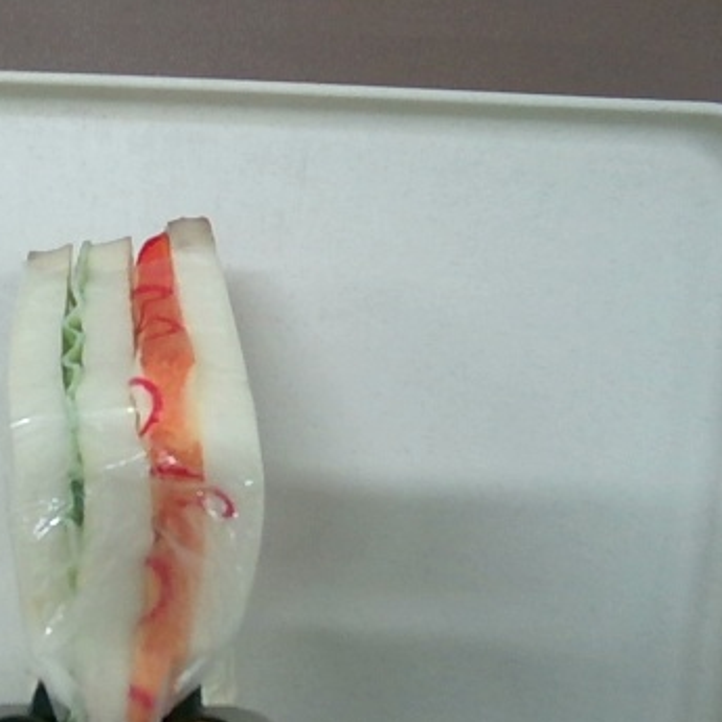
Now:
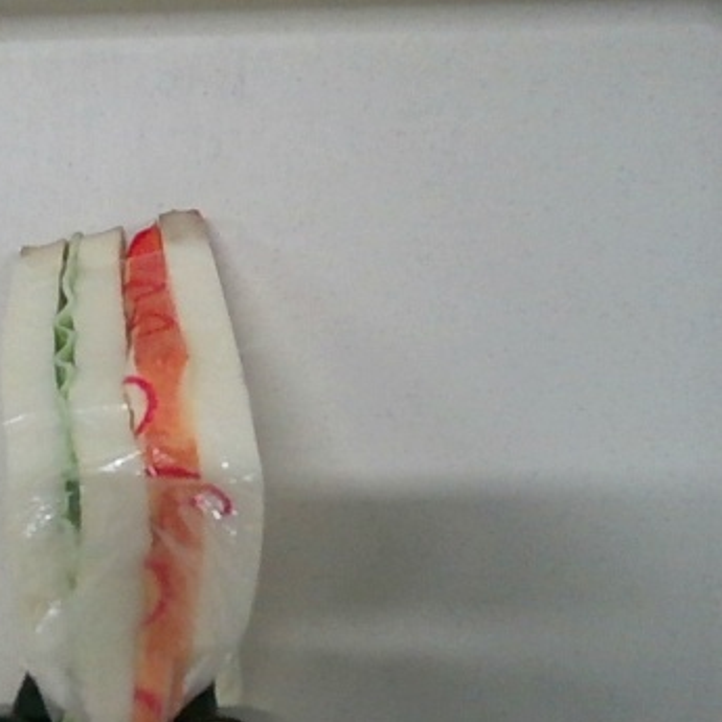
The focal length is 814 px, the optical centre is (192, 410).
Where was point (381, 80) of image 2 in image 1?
[420, 174]
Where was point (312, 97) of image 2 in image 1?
[362, 184]
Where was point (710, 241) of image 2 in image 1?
[680, 327]
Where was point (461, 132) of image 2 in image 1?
[483, 223]
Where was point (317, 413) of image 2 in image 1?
[346, 446]
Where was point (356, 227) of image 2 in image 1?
[391, 295]
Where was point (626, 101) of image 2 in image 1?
[621, 206]
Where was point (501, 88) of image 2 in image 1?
[518, 189]
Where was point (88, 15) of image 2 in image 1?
[180, 102]
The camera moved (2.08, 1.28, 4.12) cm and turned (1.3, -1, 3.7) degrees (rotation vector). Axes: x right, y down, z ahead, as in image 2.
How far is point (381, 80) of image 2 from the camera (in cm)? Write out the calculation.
In image 1: (420, 174)
Lens distortion: small
Without the rotation = (420, 174) rotated by (-1.3, 1, -3.7) degrees = (419, 178)
Parallax in y = 178 − 80 = 98 px
Pixels from centre = 178 − 410 = -232 px
Depth = (focal length × move down − pixels from centre × move ahead) ÷ parallax = (814 × 1.28 − (-232) × 4.12) ÷ 98 = (1041.92 − (-955.84)) ÷ 98 = 1997.76 ÷ 98 = 20.4 cm
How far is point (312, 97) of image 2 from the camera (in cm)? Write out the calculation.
In image 1: (362, 184)
Lens distortion: small
Without the rotation = (362, 184) rotated by (-1.3, 1, -3.7) degrees = (361, 192)
Parallax in y = 192 − 97 = 95 px
Pixels from centre = 192 − 410 = -218 px
Depth = (focal length × move down − pixels from centre × move ahead) ÷ parallax = (814 × 1.28 − (-218) × 4.12) ÷ 95 = (1041.92 − (-898.16)) ÷ 95 = 1940.08 ÷ 95 = 20.4 cm
